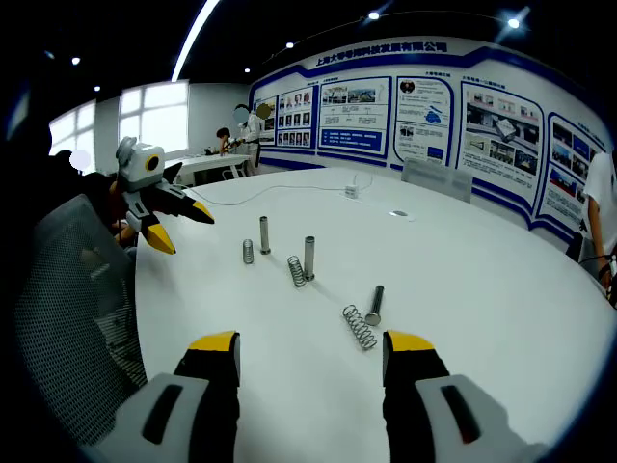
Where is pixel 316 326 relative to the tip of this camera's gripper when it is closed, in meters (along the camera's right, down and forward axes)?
(0.000, 0.028, 0.069)

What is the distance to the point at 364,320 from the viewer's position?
7.86 inches

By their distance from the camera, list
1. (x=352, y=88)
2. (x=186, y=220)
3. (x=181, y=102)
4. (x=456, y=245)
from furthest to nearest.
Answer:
(x=181, y=102), (x=352, y=88), (x=186, y=220), (x=456, y=245)

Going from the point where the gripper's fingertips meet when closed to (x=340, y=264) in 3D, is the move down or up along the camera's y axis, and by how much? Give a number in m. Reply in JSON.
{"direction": "up", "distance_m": 0.023}

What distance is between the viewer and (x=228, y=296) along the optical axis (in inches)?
8.78

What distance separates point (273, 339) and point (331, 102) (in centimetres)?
309.9

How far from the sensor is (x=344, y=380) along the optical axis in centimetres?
13.9

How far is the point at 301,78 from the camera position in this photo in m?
2.693

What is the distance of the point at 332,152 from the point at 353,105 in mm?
784

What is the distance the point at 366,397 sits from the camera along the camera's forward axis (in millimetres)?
123

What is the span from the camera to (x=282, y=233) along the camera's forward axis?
0.379 meters

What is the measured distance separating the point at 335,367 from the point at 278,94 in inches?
169.05

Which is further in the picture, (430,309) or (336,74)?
(336,74)

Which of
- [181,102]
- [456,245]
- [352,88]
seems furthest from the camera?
[181,102]

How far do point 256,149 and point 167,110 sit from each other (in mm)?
2765

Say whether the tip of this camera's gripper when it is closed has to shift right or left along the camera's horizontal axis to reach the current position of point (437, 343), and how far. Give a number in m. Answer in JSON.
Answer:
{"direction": "right", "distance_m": 0.129}

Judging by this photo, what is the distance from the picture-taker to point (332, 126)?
261.4 centimetres

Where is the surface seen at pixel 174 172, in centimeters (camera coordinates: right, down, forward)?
(-49.9, -23.9, 58.3)

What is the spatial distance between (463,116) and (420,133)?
0.550m

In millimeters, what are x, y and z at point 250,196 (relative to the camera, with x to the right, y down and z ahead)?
(-191, -129, 596)

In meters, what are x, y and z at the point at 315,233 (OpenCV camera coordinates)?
(0.006, -0.008, 0.386)

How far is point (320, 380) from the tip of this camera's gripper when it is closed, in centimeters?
5.8

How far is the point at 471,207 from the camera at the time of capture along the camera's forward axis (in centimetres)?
71.0

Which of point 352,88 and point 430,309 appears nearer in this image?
point 430,309

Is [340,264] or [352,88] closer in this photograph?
[340,264]

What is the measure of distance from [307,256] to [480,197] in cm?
215.3

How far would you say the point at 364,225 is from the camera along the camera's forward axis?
435mm
